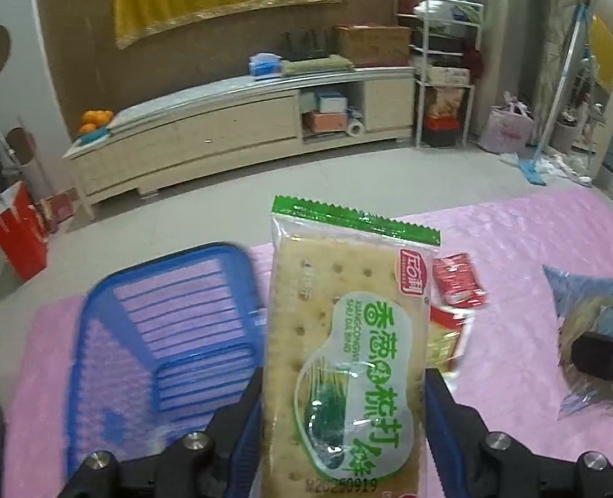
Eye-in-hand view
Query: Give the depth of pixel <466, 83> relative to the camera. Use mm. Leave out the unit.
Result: 1471
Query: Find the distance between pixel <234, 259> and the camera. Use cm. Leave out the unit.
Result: 31.3
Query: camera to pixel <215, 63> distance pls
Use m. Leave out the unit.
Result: 1.570
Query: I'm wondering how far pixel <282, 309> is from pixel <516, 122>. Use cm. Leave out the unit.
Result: 190.9
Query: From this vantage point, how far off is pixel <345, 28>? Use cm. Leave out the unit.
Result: 141.4
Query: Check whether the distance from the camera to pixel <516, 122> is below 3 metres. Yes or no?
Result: Yes
